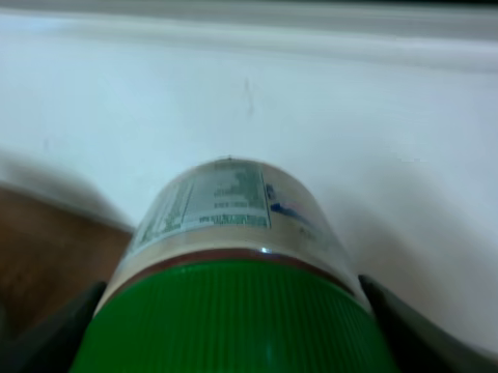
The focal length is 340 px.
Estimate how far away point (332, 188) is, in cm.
34.3
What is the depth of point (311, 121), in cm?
30.4
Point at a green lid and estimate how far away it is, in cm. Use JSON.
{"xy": [233, 315], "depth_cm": 5.8}
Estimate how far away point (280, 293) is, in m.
0.06
